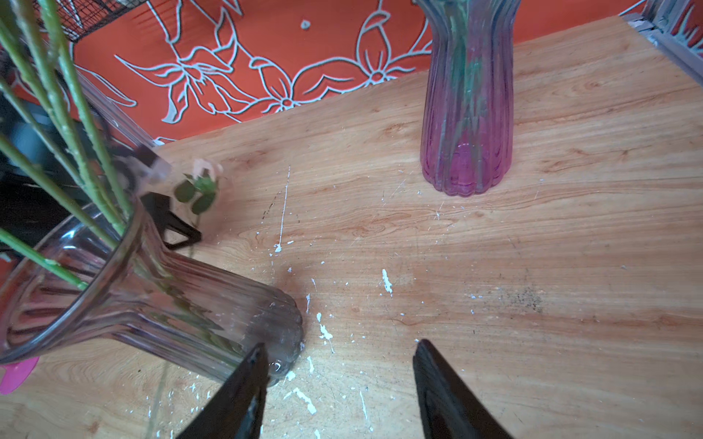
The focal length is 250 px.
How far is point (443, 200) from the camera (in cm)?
32.6
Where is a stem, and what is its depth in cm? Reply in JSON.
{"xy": [77, 282], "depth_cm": 16.3}
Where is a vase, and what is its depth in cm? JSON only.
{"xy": [467, 124], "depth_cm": 24.9}
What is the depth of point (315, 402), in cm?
25.0
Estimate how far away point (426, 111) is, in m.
0.275
